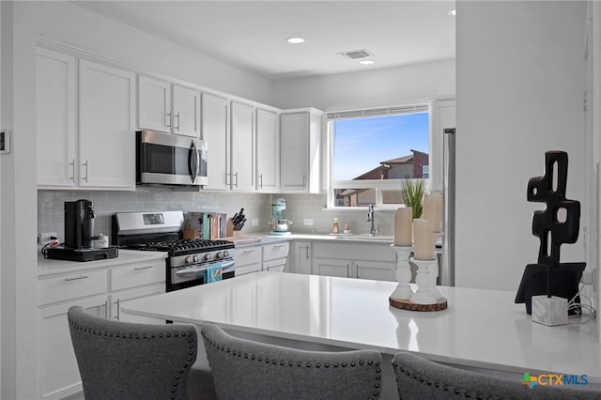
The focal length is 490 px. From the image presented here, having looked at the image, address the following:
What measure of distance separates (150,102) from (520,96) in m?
2.69

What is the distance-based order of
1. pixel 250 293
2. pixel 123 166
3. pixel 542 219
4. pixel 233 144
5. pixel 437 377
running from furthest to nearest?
pixel 233 144 → pixel 123 166 → pixel 250 293 → pixel 542 219 → pixel 437 377

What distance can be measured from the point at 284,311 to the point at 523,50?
2.19 m

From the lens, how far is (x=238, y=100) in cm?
491

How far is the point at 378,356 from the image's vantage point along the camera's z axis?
1.10 metres

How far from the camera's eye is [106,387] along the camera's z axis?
4.58 ft

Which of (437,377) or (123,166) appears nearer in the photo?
(437,377)

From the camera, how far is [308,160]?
5.52m

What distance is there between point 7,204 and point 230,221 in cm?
296

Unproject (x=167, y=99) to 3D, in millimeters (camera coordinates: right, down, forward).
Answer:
(-1098, -834, 4062)

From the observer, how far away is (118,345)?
1.35 metres

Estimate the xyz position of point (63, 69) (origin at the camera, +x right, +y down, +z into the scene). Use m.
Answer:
(-1.55, -0.86, 3.22)

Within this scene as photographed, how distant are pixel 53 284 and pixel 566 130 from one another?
10.0 feet

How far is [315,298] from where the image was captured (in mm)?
1921

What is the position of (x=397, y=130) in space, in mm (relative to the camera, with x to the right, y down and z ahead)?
(1080, -767, 5465)

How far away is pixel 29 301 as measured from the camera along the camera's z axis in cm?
244

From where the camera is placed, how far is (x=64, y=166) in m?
3.23

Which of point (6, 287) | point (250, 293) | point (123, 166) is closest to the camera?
point (250, 293)

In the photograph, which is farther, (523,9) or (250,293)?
(523,9)

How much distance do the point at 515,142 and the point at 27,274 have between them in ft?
9.01

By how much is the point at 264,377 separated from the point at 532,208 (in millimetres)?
2261

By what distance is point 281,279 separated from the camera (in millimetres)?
2346

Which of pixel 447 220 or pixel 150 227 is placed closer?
pixel 447 220
